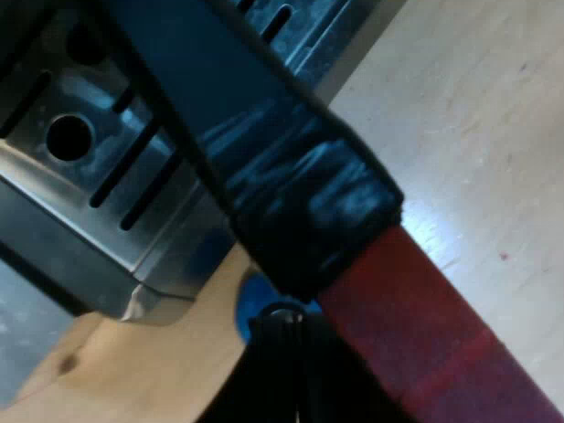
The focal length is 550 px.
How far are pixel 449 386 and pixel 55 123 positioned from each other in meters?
0.207

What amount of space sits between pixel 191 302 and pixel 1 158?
104 mm

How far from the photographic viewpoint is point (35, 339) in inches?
9.08

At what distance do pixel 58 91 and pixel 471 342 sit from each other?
210mm

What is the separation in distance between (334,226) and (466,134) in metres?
0.215

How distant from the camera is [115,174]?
228mm

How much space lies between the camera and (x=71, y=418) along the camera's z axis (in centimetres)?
28.0

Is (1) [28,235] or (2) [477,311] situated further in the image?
(2) [477,311]

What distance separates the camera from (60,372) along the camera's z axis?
0.280 metres

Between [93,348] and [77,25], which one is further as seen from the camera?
[93,348]

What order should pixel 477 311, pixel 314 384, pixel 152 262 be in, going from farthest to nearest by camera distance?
pixel 477 311 → pixel 152 262 → pixel 314 384

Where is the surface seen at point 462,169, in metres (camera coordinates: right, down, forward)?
(0.092, -0.021, 0.283)

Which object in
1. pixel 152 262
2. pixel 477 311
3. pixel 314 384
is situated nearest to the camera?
pixel 314 384

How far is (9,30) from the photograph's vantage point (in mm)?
230

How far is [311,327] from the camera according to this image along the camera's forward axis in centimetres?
10.4

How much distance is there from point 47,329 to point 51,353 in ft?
0.046

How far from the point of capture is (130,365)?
0.280 metres

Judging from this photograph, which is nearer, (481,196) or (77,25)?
(77,25)

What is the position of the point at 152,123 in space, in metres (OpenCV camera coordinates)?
(-0.053, -0.036, 0.228)

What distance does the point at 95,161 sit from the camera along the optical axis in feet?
0.749

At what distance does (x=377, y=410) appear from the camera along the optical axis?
0.252 ft

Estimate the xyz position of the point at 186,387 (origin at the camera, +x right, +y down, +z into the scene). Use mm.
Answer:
(-48, 89, 279)

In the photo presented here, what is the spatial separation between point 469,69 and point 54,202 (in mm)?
208
